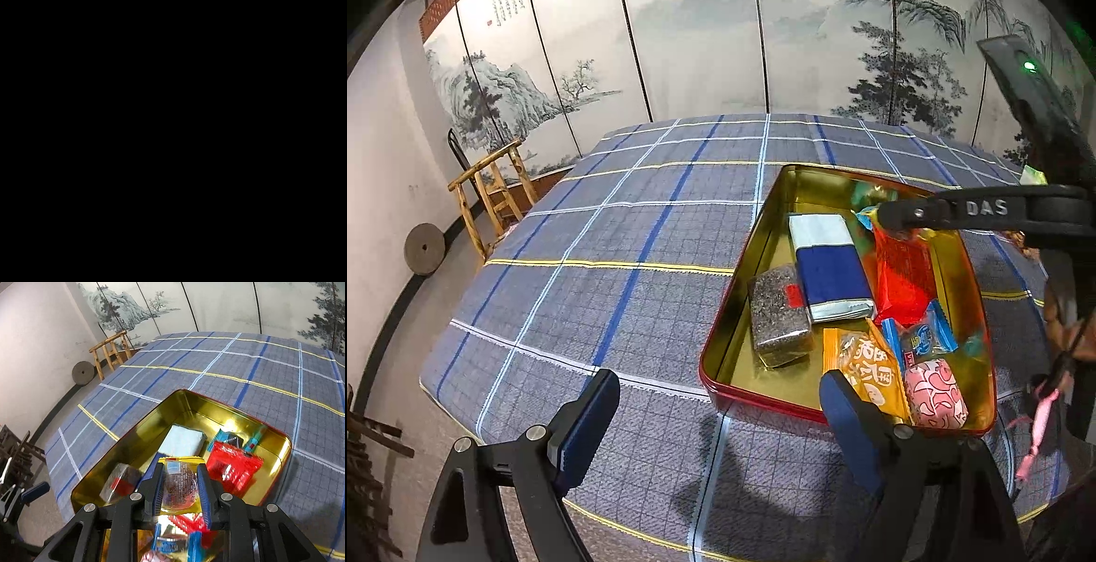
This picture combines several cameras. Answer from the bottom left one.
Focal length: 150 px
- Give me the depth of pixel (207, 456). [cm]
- About 19cm.
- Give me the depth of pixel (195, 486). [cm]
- About 10cm.
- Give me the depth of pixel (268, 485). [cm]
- About 14cm.
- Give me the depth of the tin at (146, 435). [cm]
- About 23cm.
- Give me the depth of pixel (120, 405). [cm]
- About 36cm.
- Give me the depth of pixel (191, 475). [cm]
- About 10cm.
